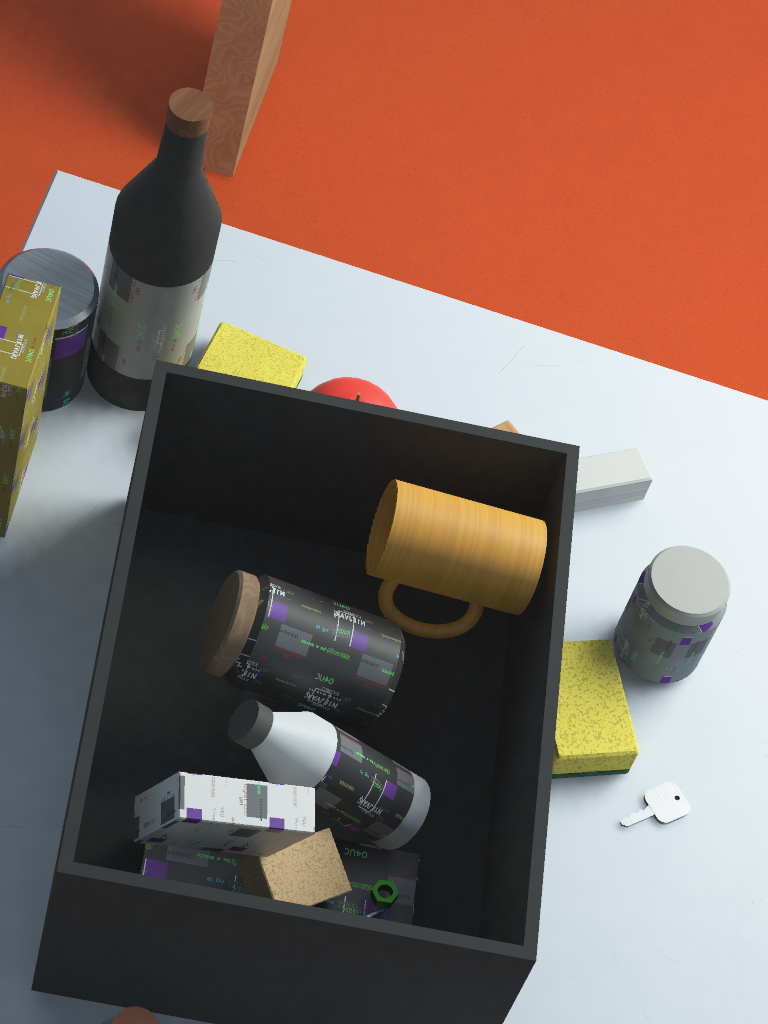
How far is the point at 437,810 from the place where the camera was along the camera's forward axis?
205.6 centimetres

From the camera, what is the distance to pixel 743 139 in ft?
12.481

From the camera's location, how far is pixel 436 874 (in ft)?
6.651

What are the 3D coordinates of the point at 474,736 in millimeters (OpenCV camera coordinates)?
(64, 160, 2096)

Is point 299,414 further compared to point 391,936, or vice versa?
point 299,414

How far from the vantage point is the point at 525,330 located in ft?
7.608

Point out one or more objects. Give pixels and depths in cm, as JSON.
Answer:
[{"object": "bottle", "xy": [335, 772], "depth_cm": 192.4}, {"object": "nut", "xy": [385, 887], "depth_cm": 195.6}]

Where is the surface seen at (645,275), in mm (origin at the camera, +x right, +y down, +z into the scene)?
(324, -293, 3641)

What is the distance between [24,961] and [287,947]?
0.668 ft

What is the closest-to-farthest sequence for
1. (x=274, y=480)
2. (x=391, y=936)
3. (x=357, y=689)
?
(x=391, y=936) < (x=357, y=689) < (x=274, y=480)

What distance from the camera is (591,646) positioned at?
2124 millimetres

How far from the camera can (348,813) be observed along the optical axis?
1.943 metres

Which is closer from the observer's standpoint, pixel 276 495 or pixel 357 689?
pixel 357 689

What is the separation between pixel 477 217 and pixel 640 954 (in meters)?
1.750

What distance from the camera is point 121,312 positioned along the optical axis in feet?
6.945

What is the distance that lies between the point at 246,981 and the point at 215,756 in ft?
0.697

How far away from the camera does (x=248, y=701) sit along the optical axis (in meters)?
1.919

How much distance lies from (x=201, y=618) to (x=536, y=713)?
286 millimetres
